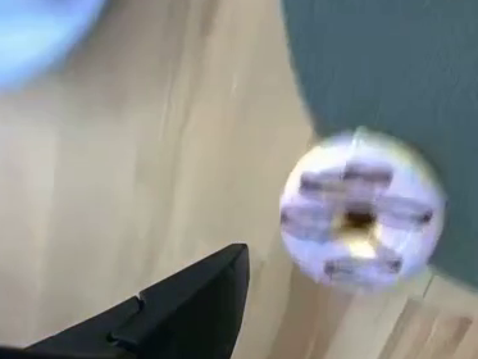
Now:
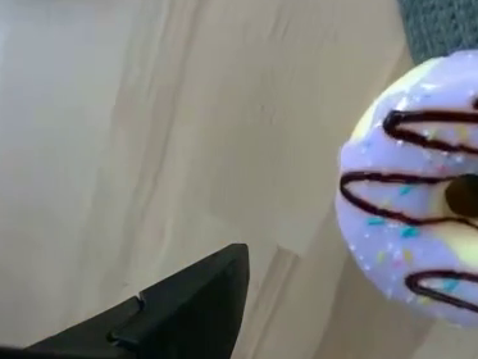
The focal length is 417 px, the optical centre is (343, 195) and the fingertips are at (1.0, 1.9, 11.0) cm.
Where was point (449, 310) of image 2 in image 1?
[352, 287]
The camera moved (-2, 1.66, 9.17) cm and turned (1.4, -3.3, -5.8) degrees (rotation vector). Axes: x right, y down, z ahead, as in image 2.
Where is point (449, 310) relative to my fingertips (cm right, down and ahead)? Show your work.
In image 1: (352, 287)
Lens distortion: small
With the camera's turn undone = (352, 287) rotated by (-1.4, 3.3, 5.8) degrees = (366, 300)
Shift in x = 366 − 449 = -83 px
Pixels from centre = 366 − 343 = 23 px
Depth = (focal length × move right − pixels from centre × move ahead) / shift = (417 × (-2) − 23 × 9.17) / (-83) = (-834 − 210.91) / (-83) = -1044.91 / (-83) = 12.6 cm
Right of the camera = (x − centre x) × depth / focal length = (449 − 343) × 12.6 / 417 = 3.2 cm
Down from the camera = (y − centre y) × depth / focal length = (310 − 195) × 12.6 / 417 = 3.5 cm
From the fingertips = (right, down, depth) − fingertips = (3.2, 3.5, 12.6) − (1.0, 1.9, 11.0) = (2.2, 1.6, 1.6) cm
Would closing now pinch that exact spot? no
